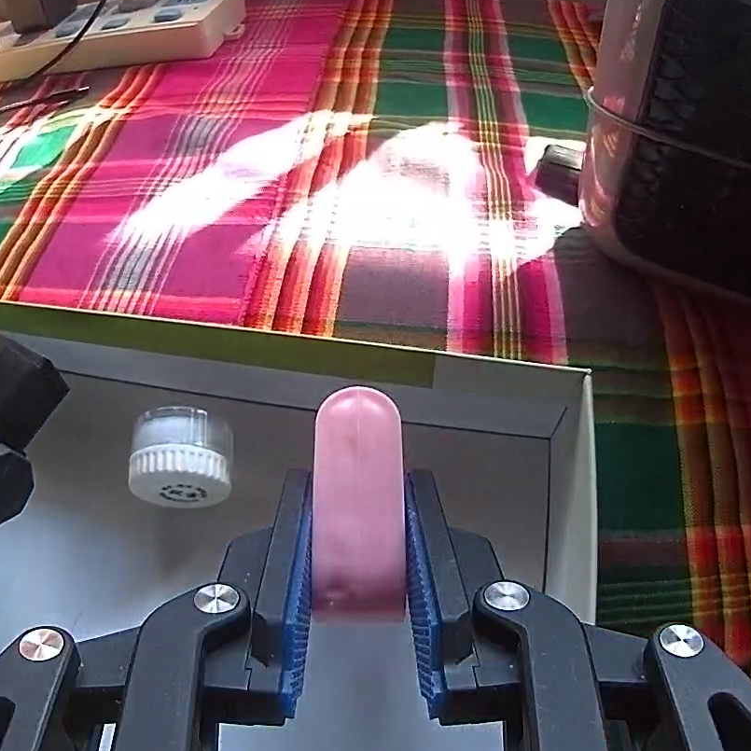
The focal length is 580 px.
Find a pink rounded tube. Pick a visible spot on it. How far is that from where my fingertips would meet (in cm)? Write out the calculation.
Where the fingertips would meet: pixel (357, 501), depth ≈ 12.9 cm
Pink rounded tube: pixel (358, 553), depth ≈ 10.2 cm
Forward = object depth − fingertip depth = 10.2 − 12.9 = -2.7 cm
Right of the fingertips ≈ 0.0 cm
Down from the fingertips ≈ 0.2 cm
Straight-line distance = √(forward² + right² + down²) = √((-2.7)² + 0.0² + 0.2²) = 2.7 cm
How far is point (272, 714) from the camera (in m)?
0.07
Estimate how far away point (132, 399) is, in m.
0.17
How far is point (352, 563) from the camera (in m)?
0.10
